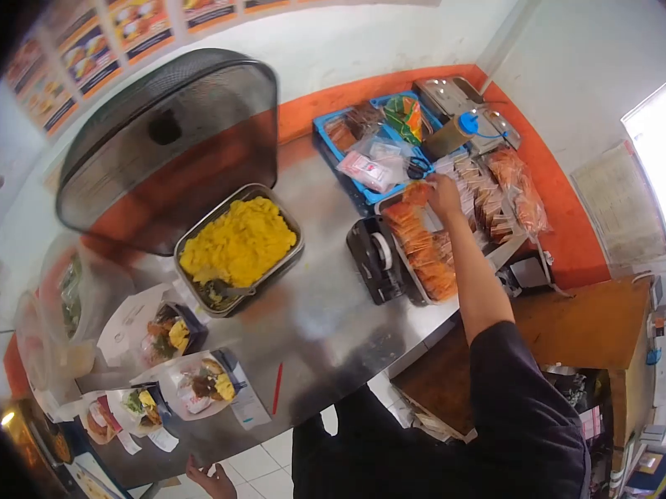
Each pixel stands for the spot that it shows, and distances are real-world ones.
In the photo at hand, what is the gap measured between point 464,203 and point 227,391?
2.590ft

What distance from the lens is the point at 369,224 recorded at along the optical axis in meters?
0.562

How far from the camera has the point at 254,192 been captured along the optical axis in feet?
1.954

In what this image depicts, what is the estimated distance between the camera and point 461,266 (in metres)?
0.412

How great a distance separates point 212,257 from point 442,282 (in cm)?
55.0

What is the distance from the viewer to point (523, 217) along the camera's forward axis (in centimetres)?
69.1

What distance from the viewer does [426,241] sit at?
0.603 meters

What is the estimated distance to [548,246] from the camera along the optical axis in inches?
32.90

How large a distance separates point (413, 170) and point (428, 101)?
33.7 cm

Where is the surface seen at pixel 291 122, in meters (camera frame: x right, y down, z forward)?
(-0.121, -0.348, 0.639)

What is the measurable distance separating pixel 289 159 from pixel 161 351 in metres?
0.694

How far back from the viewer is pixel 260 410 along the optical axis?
1.660 ft

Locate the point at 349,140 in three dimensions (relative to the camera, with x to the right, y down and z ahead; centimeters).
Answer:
(4.4, -31.9, 70.1)

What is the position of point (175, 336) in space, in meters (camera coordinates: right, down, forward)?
(-0.370, 0.200, 0.488)

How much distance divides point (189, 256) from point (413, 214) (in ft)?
1.820

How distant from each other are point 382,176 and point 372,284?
271mm

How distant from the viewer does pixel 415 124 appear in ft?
2.126

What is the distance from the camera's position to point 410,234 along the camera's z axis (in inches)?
23.43
